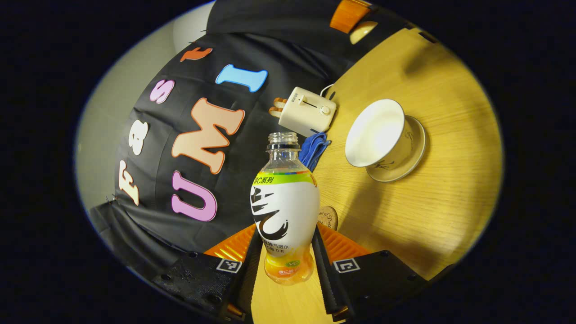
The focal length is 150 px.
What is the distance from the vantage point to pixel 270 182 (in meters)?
0.10

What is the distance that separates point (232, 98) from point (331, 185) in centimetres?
65.9

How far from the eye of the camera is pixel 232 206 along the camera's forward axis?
61.0cm

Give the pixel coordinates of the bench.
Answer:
(427, 211)

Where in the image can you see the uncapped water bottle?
[285, 211]

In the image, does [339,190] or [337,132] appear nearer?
[339,190]

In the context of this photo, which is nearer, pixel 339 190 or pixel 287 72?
pixel 339 190

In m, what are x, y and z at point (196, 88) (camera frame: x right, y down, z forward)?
(-0.495, -0.479, 0.572)

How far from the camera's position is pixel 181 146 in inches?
21.76

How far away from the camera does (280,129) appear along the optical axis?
2.150 feet

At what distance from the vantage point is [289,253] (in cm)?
10.0

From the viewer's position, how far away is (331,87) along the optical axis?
2.028 feet

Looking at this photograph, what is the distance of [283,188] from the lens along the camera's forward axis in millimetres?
99

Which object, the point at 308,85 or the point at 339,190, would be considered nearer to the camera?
the point at 339,190

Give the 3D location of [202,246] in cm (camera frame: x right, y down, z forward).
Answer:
(-45.5, 49.9, 55.9)

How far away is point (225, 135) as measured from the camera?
0.61 m

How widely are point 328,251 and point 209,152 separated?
0.64 m

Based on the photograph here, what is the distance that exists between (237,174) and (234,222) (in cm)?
26.6

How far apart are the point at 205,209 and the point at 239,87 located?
716mm
